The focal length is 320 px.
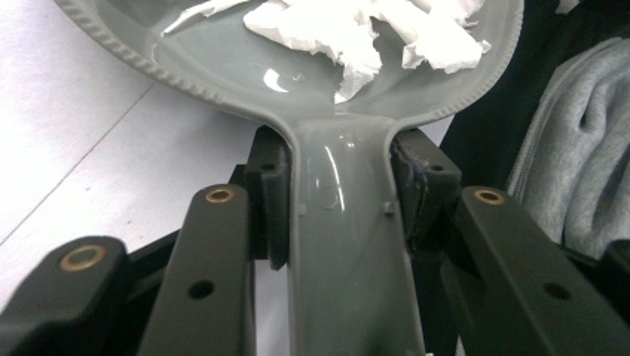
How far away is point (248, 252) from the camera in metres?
0.063

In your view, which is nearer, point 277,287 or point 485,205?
point 485,205

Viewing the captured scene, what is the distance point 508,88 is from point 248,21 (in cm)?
22.2

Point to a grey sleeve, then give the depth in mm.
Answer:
[580,149], 217 mm

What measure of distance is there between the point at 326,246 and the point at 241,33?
0.081 m

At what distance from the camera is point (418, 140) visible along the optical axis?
98 mm

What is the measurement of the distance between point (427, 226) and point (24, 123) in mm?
124

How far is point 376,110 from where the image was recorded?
11.5 centimetres

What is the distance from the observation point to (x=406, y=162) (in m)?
0.090

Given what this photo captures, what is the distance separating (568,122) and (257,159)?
0.803 feet

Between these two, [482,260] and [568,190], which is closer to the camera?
[482,260]

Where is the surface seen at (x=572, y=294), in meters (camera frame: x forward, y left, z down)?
(0.053, -0.042, 0.019)

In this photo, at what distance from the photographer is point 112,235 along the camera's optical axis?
10.0cm

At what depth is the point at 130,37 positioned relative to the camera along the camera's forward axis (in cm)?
9.1

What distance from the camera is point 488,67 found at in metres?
0.117

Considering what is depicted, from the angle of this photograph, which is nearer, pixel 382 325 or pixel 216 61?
pixel 382 325

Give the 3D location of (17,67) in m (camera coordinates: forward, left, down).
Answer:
(0.101, 0.094, -0.035)

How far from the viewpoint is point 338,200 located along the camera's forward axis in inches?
3.58
